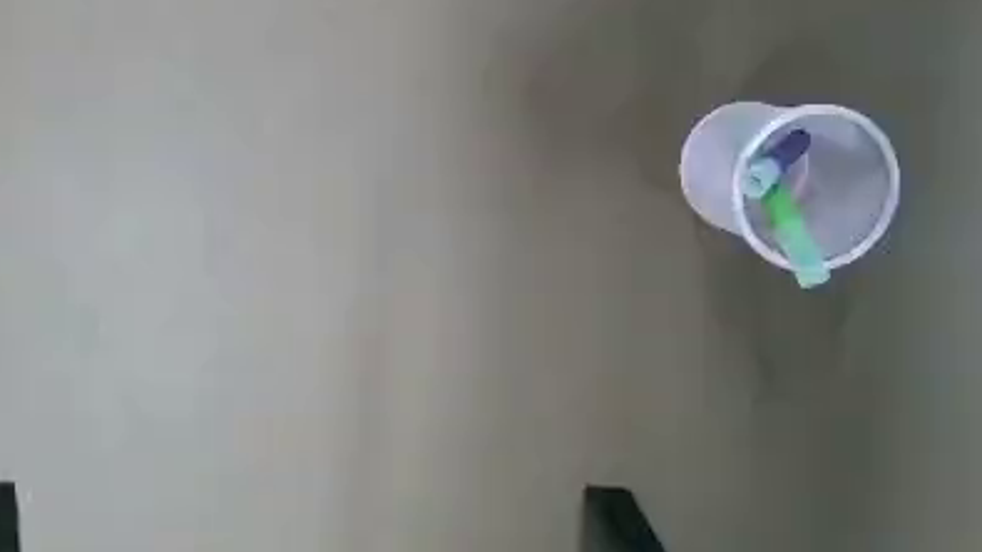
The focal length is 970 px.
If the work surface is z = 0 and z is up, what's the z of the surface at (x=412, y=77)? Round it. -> It's 0 in up.
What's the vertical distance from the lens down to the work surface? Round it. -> It's 24 in up.
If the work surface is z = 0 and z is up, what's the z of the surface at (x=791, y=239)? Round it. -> It's 3 in up.
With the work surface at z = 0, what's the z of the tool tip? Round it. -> The tips are 18 in up.
